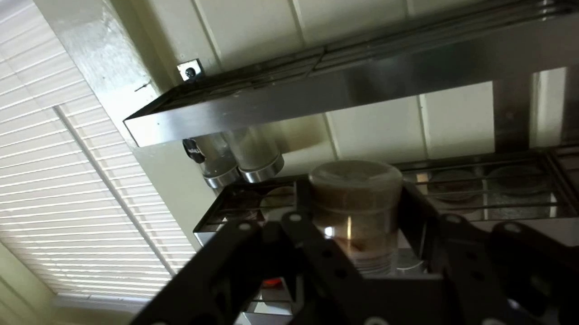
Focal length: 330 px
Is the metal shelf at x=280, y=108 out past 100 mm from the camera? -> yes
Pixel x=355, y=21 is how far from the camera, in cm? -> About 25.6 cm.
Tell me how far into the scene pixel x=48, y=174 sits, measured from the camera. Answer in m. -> Approximately 0.623 m.
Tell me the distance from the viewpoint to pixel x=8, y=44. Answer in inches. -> Close to 19.0 in.
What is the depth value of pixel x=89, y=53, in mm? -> Its depth is about 316 mm.
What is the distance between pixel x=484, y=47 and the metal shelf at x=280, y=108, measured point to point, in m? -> Close to 0.124 m.
